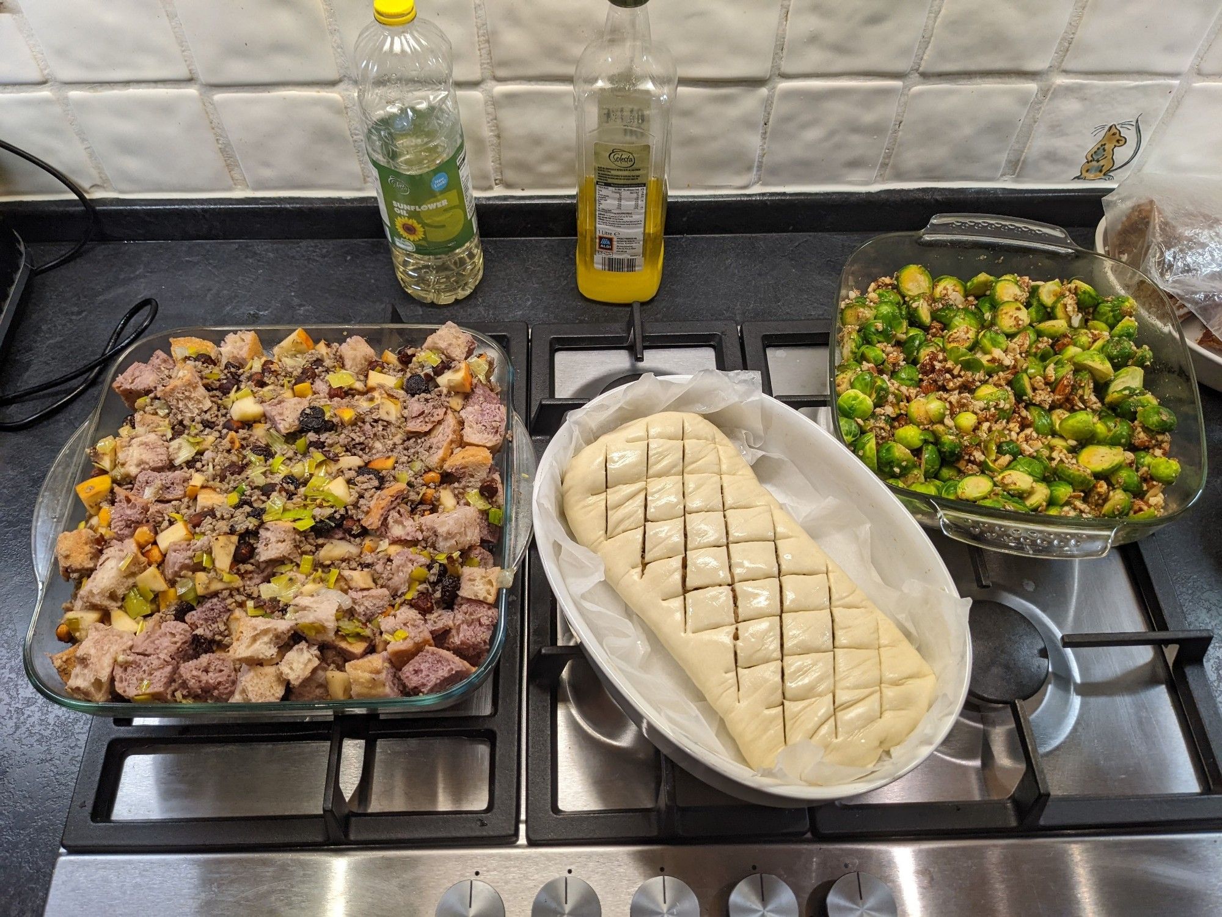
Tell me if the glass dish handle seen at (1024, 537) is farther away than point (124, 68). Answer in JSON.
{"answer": false}

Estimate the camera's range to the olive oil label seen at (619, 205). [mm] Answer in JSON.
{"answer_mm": 780}

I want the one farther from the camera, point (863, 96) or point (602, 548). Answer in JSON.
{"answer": "point (863, 96)"}

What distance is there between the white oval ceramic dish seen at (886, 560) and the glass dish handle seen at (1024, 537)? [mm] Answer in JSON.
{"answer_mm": 84}

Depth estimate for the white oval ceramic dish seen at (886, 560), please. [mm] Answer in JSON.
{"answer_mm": 697}

